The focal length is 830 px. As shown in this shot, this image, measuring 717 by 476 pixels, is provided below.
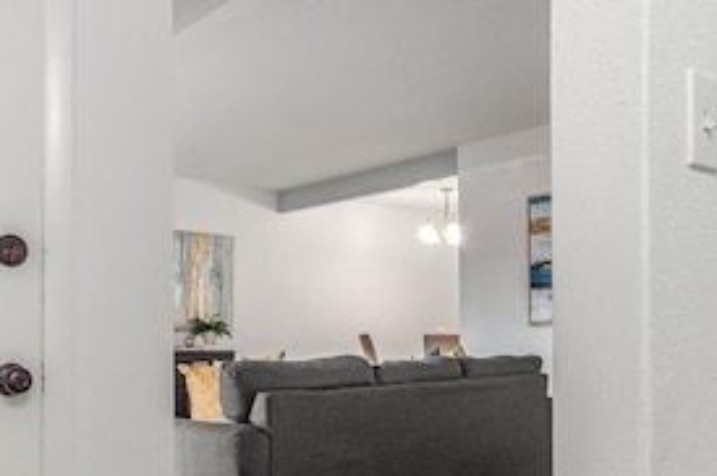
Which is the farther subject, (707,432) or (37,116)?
(37,116)

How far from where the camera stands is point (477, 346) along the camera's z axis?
6489mm

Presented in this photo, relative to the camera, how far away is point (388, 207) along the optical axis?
9.42 meters

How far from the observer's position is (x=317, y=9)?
3954 millimetres

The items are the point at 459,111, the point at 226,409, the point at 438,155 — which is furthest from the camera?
the point at 438,155

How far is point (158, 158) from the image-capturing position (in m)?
1.87

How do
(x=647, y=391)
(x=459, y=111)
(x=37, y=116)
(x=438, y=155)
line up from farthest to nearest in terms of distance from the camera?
(x=438, y=155) → (x=459, y=111) → (x=37, y=116) → (x=647, y=391)

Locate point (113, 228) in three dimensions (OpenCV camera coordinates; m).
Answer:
(-0.52, -0.02, 1.77)

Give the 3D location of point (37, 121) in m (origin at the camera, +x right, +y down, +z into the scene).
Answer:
(-0.65, -0.23, 1.71)

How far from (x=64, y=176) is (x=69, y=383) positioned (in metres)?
0.42

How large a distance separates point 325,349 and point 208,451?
17.9ft

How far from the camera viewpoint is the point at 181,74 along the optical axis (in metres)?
4.88

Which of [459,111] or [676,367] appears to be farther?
[459,111]

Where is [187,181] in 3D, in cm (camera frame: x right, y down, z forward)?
(-160, -50, 779)

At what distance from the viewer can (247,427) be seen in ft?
10.3

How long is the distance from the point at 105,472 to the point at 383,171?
578cm

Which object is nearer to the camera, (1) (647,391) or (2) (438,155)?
(1) (647,391)

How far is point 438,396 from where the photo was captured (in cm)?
375

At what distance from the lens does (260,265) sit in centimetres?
824

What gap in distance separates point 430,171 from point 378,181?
0.60 meters

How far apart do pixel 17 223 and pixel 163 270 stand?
339 mm

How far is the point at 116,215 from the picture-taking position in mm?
1779

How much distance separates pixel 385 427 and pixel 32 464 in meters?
2.07
